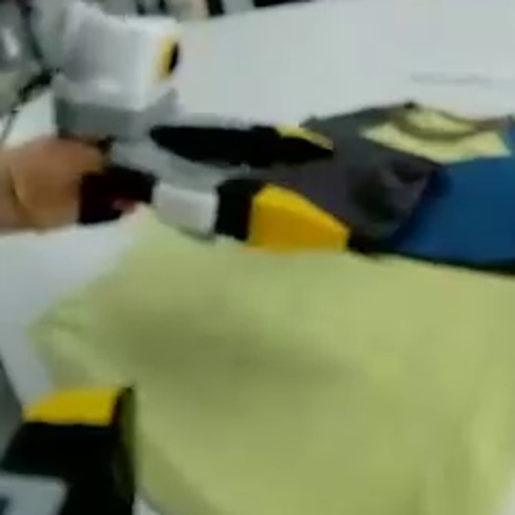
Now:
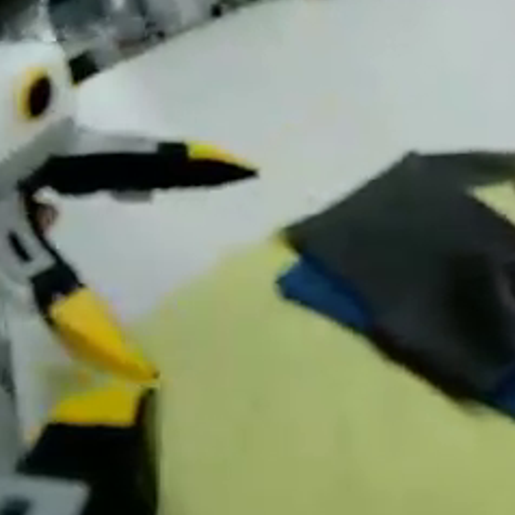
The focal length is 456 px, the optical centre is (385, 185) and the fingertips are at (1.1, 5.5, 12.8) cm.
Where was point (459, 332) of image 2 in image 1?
[359, 211]
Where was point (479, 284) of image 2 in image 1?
[371, 185]
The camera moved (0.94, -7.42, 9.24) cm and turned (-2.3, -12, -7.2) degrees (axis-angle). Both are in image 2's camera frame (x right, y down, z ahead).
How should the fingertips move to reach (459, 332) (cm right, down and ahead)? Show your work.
Match in image 1: (359, 211)
Lens distortion: small
With the camera's turn undone = (359, 211) rotated by (2.3, 12, 7.2) degrees = (453, 195)
Disparity in y = 195 - 332 = -137 px
Pixels from centre = 195 - 185 = 10 px
Depth = (focal length * move down - pixels from centre * move ahead) / disparity = (456 * (-7.42) - 10 * 9.24) / (-137) = (-3383.52 - 92.4) / (-137) = -3475.92 / (-137) = 25.4 cm
Right of the camera ~ 4.3 cm
Down from the camera ~ 8.5 cm
From the fingertips = (right, down, depth) - fingertips = (4.3, 8.5, 25.4) - (1.1, 5.5, 12.8) = (3.2, 3.0, 12.6) cm
Would closing now pinch that exact spot? no
